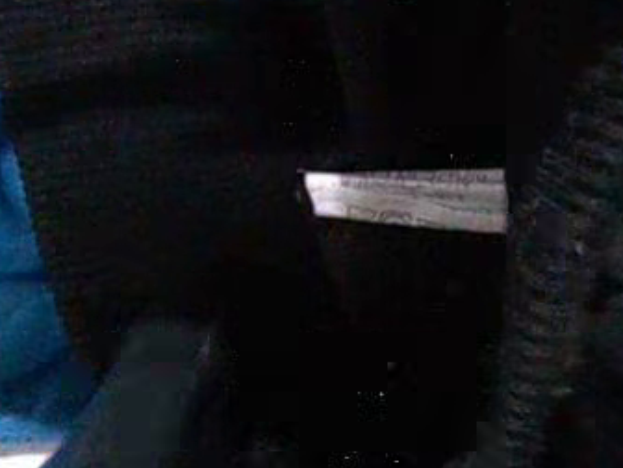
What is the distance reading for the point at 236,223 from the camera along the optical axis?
0.101 metres

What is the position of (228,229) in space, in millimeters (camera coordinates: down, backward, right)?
(0, -101, -11)

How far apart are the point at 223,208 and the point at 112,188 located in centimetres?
1.4

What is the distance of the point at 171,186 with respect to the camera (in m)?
0.099

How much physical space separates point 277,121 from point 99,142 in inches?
0.88

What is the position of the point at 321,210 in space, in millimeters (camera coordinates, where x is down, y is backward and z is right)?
(-3, -105, 2)

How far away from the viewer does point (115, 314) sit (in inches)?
3.99

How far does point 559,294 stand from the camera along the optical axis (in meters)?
0.069

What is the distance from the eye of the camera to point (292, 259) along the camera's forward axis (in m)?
0.104

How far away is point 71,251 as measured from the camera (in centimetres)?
10.0

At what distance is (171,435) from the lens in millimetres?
69

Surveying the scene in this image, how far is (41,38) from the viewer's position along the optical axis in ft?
0.306

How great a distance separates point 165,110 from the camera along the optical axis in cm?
9.6

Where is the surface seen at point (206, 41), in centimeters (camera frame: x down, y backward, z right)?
(-2.3, -9.4, -1.2)

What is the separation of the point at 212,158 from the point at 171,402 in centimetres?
3.6
